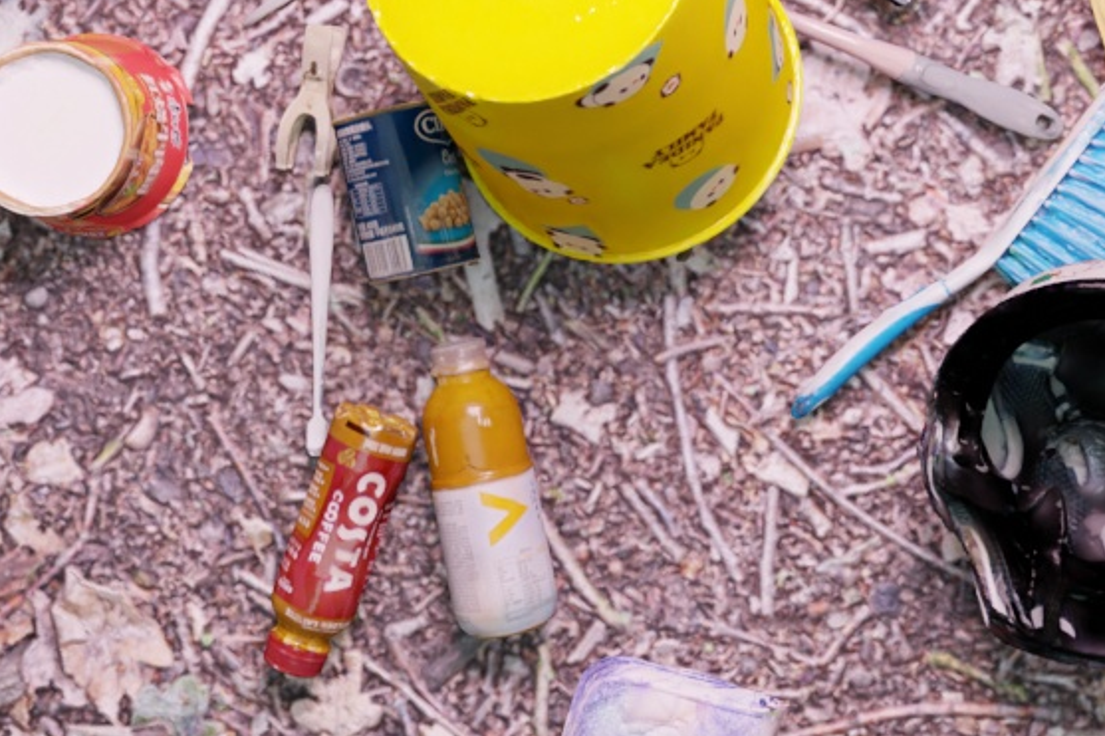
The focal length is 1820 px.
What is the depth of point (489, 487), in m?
1.15
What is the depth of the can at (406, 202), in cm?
118.0
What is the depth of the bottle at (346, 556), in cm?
118.7
